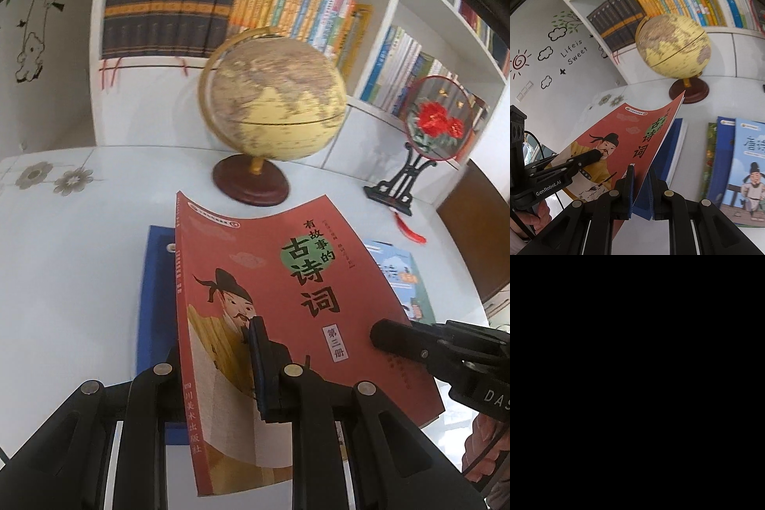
Prompt: Which is farther from the spot the photo was taken from, the globe at column 271, row 98 or the red paperback at column 271, row 298? Answer in JSON.
Response: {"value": "globe"}

Prompt: Which is farther from the spot the photo was taken from, the spot at column 48, row 110 or the dark blue book at column 156, row 298? Answer in JSON.
Response: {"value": "spot at column 48, row 110"}

Prompt: Which is farther from the spot the photo was taken from, the spot at column 418, row 364 or the spot at column 76, row 232? Answer in JSON.
Response: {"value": "spot at column 76, row 232"}

Prompt: Which is farther from the spot the photo was taken from, the spot at column 95, row 288 or the spot at column 119, row 364? Answer in JSON.
Response: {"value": "spot at column 95, row 288"}

Prompt: Which is farther from the spot the photo was taken from, the spot at column 226, row 385 or the spot at column 326, row 301? Answer in JSON.
Response: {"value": "spot at column 326, row 301"}

